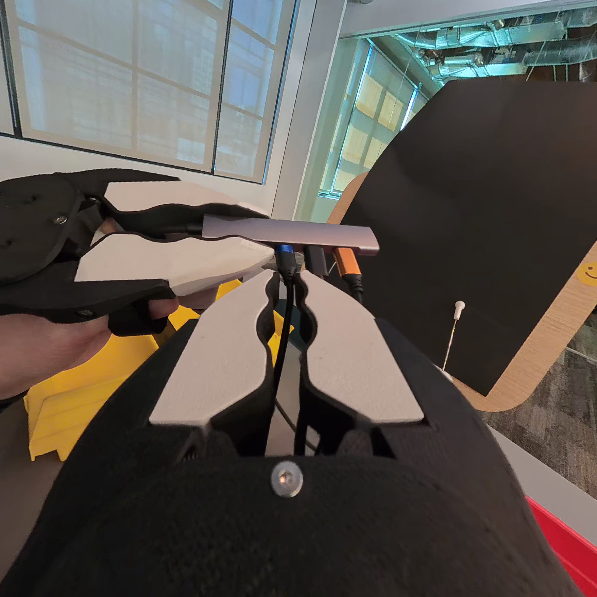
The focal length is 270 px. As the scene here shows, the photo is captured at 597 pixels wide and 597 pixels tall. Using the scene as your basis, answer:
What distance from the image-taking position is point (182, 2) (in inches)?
84.56

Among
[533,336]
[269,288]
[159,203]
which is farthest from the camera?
[533,336]

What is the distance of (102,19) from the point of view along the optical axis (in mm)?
1897

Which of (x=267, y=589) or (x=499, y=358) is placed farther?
(x=499, y=358)

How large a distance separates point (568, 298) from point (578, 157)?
0.176 meters

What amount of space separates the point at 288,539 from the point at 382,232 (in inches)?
16.40

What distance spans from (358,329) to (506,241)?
0.338 metres

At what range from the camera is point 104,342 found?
18.1cm

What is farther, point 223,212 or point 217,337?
point 223,212

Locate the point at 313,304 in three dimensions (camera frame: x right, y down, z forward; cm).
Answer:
(0.5, 0.2, 10.3)

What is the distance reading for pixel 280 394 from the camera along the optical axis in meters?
0.427

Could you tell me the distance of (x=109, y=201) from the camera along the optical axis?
14.5 cm

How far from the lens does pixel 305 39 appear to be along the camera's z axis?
2.900m

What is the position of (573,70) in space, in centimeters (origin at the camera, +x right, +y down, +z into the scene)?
(358.7, -299.1, 356.8)

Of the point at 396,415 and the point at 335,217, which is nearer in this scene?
the point at 396,415

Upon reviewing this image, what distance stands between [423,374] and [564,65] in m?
6.043

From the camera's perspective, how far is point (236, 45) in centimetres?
256.0

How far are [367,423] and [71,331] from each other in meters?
0.158

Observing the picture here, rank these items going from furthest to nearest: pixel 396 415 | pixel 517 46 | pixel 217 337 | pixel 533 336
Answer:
pixel 517 46, pixel 533 336, pixel 217 337, pixel 396 415

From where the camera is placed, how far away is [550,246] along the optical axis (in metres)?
0.307

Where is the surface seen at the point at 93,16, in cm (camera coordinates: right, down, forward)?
(-148.9, -204.9, 186.1)

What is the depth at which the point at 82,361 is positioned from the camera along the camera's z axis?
17.8cm

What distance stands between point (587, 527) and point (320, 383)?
0.537m
